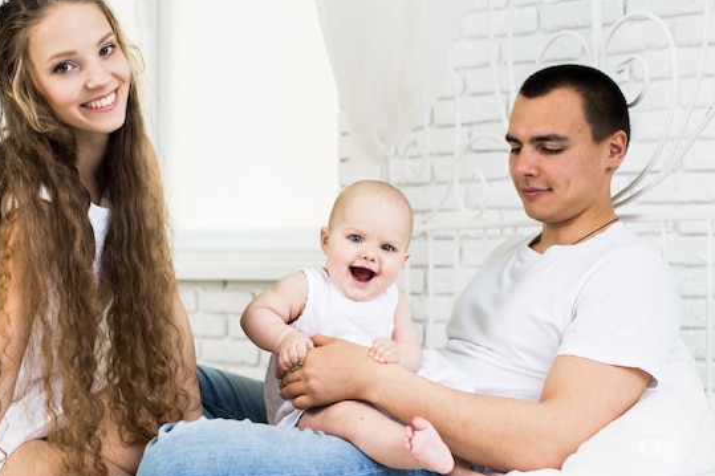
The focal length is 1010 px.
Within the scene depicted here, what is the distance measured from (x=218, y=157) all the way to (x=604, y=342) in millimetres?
2343

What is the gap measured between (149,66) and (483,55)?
1448mm

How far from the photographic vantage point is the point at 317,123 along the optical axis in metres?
3.63

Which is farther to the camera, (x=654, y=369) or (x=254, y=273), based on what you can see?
(x=254, y=273)

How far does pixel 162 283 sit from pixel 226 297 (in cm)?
160

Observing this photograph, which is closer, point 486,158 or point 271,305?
point 271,305

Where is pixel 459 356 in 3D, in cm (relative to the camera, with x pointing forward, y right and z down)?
(211, 21, 25)

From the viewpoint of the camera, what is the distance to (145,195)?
199 cm

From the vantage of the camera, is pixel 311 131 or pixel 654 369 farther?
pixel 311 131

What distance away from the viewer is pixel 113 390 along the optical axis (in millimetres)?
1936

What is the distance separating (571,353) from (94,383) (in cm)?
90

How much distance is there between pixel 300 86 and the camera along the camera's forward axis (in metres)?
3.67

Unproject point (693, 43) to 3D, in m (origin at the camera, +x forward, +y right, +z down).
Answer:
(2.72, 0.90, -0.53)

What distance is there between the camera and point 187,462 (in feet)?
5.10

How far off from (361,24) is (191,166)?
1562 millimetres

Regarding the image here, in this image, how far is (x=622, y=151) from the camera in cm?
208

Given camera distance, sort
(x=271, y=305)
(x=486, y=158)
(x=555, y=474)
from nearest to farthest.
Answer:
(x=555, y=474)
(x=271, y=305)
(x=486, y=158)

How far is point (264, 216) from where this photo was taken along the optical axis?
3.74 m

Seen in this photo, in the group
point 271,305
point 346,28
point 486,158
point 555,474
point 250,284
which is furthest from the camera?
point 250,284

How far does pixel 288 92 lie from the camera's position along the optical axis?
370 centimetres

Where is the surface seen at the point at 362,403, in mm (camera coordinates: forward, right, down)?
(1785, 9, 294)

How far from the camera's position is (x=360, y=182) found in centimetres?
201

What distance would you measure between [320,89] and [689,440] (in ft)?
7.44
